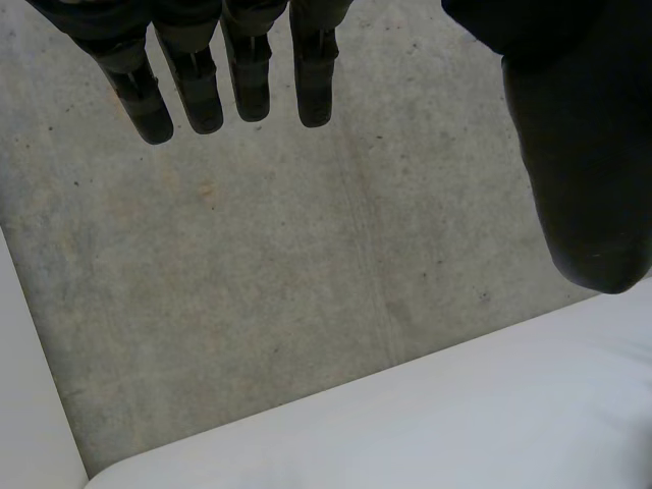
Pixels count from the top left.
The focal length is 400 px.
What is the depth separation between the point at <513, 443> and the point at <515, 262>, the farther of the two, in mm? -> Around 332 mm deeper.
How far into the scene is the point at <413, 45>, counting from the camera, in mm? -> The depth is 739 mm.
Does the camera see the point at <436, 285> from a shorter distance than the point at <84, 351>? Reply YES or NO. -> NO
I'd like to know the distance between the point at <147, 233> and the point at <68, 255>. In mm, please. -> Roughly 128 mm.
